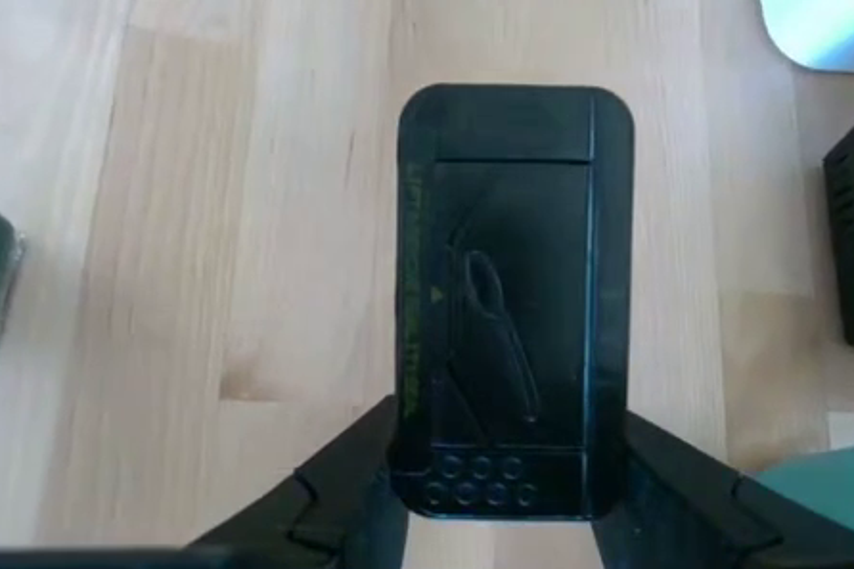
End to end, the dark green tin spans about 2 inches.
